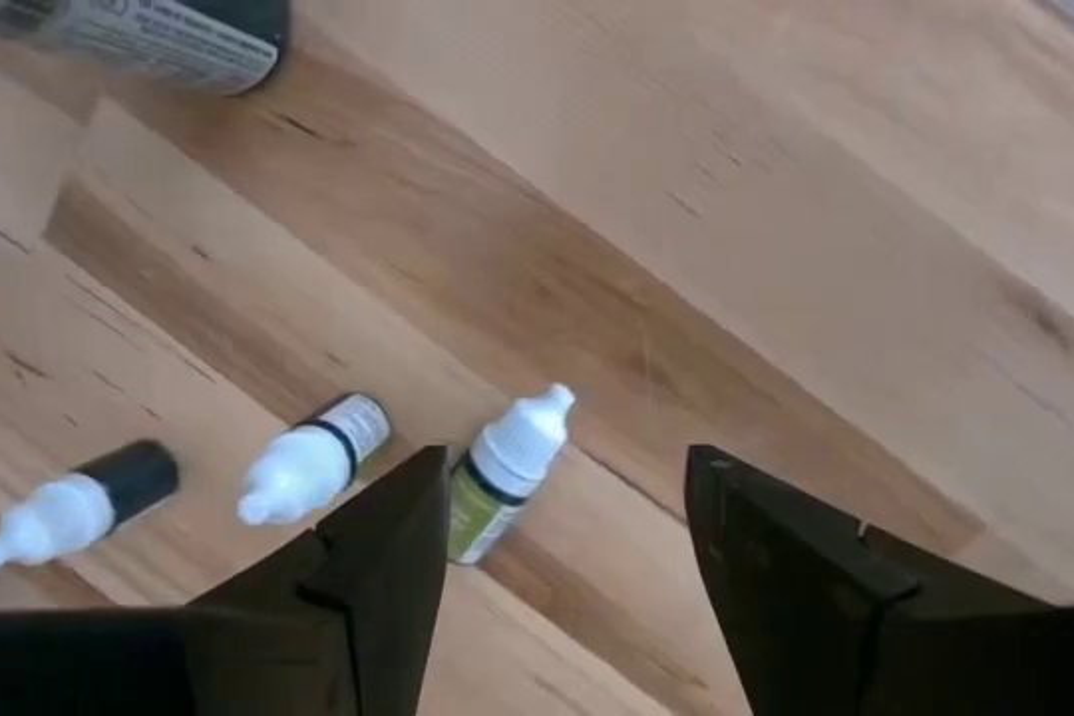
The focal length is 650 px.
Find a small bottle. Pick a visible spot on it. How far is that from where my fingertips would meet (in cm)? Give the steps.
Where the fingertips would meet: pixel (576, 469), depth ≈ 10.9 cm
Small bottle: pixel (112, 488), depth ≈ 16.0 cm
Forward = object depth - fingertip depth = 16.0 - 10.9 = 5.1 cm
Right of the fingertips ≈ -11.1 cm
Down from the fingertips ≈ 1.4 cm
Total distance = sqrt(forward^2 + right^2 + down^2) = sqrt(5.1^2 + (-11.1)^2 + 1.4^2) = 12.3 cm
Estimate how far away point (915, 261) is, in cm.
13.3
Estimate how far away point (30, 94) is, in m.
0.161
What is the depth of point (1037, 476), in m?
0.138
